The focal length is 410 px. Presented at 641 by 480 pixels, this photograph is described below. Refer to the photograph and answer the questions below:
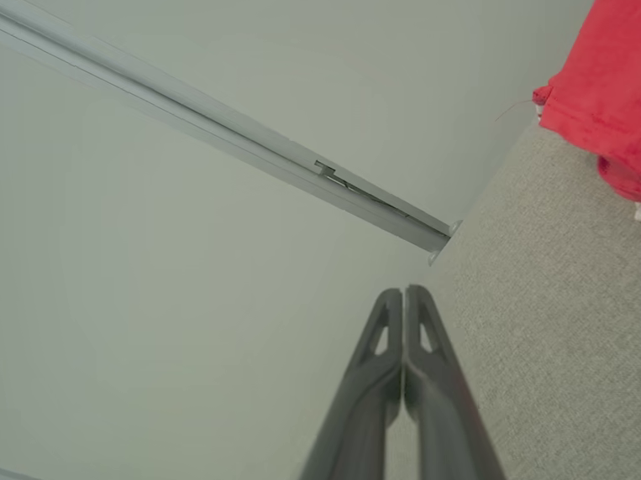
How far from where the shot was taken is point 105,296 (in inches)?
33.26

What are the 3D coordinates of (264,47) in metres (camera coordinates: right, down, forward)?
(-0.078, -0.279, 0.640)

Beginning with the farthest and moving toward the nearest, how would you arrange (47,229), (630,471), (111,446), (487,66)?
(111,446) > (47,229) > (487,66) > (630,471)

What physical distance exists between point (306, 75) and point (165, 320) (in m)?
0.526

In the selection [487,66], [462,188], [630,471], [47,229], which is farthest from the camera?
[47,229]

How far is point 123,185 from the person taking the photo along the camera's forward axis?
0.752 metres

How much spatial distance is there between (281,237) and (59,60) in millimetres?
406

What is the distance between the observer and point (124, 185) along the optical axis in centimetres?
75.3

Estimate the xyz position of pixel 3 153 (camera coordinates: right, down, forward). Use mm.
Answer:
(-494, -136, 748)

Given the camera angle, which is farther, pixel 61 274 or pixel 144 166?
pixel 61 274

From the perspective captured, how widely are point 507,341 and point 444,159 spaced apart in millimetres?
497

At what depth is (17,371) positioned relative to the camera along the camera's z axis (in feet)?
3.075

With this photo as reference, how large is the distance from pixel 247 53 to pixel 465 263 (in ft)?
1.576

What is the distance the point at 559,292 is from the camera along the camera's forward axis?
20.6 cm

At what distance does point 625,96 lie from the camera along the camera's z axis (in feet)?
0.528

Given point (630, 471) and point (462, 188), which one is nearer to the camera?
point (630, 471)

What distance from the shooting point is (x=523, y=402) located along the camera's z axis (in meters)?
0.193

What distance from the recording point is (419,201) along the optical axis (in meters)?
0.709

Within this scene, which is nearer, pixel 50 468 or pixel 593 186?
pixel 593 186

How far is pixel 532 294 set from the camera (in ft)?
0.746

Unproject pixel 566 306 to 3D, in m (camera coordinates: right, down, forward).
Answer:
(0.126, 0.034, 0.196)

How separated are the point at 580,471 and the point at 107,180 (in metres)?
0.773

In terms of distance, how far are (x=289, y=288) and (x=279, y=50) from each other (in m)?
0.402
